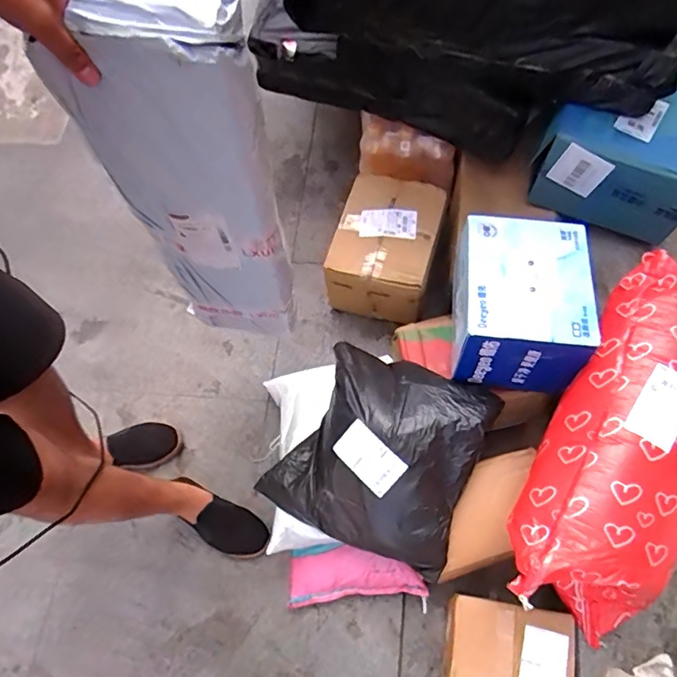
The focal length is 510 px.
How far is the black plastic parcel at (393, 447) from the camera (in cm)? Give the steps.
Edge pixels: (258, 479), (445, 564)
Actual size ≈ 39.2 cm
Size in the image = √((445 - 258)² + (564 - 479)²) = 205 px
Depth = focal length × actual size / size in the image = 510 × 39.2 / 205 = 97.5 cm
